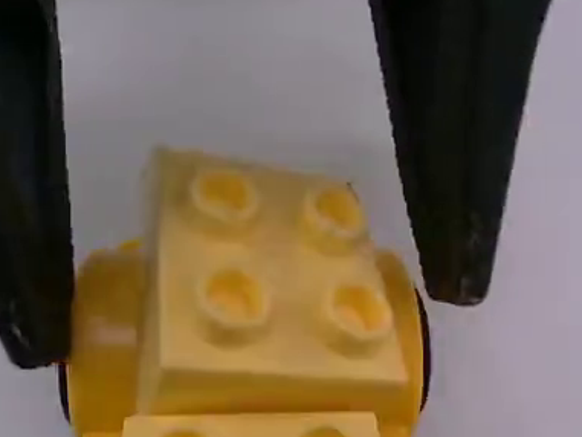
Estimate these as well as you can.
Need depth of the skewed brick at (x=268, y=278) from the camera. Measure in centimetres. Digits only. 7.9
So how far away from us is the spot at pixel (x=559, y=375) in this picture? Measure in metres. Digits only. 0.127
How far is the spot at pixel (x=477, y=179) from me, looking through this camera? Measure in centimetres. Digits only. 7.9
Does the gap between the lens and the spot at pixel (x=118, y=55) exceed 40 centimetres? No
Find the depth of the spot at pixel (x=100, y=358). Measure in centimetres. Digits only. 8.6
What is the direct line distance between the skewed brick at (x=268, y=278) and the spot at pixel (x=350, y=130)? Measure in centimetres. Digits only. 10.8
